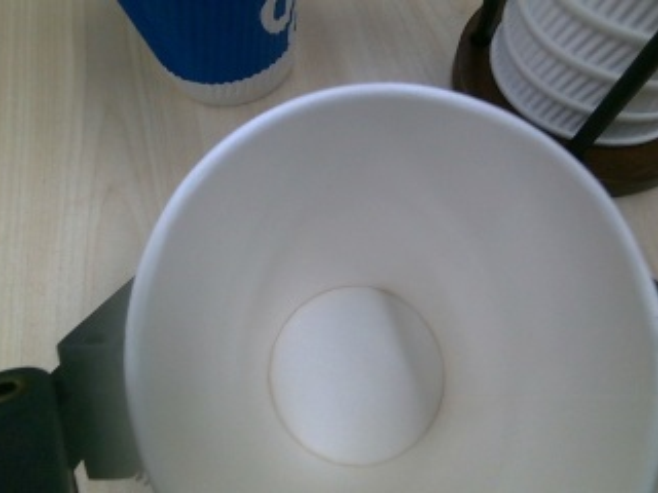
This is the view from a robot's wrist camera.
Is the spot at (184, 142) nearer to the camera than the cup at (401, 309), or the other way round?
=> The cup at (401, 309), by the look of it.
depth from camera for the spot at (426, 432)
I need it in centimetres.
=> Looks like 12.0 centimetres.
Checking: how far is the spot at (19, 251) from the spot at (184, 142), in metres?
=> Close to 0.075 metres.
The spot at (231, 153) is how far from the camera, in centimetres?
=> Approximately 7.3 centimetres.
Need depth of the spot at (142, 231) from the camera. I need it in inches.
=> I'd say 6.9 inches.
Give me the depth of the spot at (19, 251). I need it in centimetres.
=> 17.3 centimetres or so.
